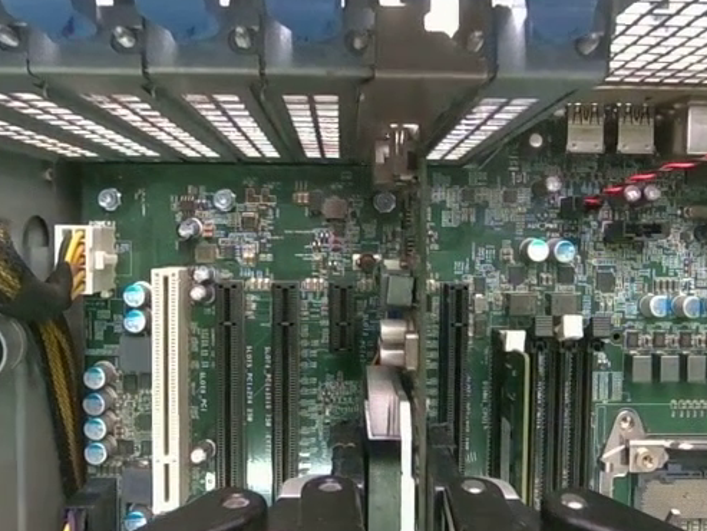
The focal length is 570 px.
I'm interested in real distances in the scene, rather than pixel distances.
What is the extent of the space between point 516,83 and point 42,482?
196 millimetres

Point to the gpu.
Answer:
(390, 398)

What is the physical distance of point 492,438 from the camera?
21.0cm

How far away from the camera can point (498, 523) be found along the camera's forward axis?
90 mm

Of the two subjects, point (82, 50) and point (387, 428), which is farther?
point (387, 428)

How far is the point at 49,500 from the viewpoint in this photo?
198mm

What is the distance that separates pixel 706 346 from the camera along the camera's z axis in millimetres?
210

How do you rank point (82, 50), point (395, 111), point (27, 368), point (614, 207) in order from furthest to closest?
point (614, 207), point (27, 368), point (395, 111), point (82, 50)

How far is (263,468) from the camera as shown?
20.8 cm

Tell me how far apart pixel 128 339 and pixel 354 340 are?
0.081 metres

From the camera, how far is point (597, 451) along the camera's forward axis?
21.2cm

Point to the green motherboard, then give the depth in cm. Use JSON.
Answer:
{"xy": [288, 220], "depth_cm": 20.7}

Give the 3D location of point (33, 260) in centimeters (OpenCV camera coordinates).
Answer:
(-10.6, -0.2, 18.7)

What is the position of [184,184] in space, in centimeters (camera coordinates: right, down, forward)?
(-6.1, -3.0, 20.6)

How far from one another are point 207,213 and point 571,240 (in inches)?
5.31

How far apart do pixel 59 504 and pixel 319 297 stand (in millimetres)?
120

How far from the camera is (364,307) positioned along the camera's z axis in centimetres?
20.8

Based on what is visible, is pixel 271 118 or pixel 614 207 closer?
pixel 271 118

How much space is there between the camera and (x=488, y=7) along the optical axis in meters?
0.098
